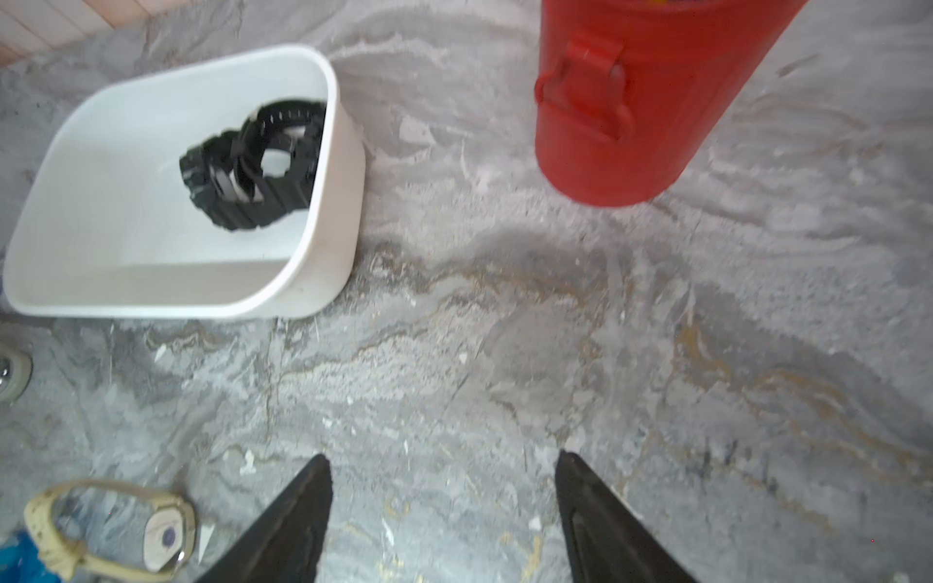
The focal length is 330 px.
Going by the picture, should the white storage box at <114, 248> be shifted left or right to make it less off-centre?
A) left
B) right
B
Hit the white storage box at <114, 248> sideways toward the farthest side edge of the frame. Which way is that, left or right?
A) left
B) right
B
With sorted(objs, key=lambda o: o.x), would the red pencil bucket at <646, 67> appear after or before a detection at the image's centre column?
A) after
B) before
A
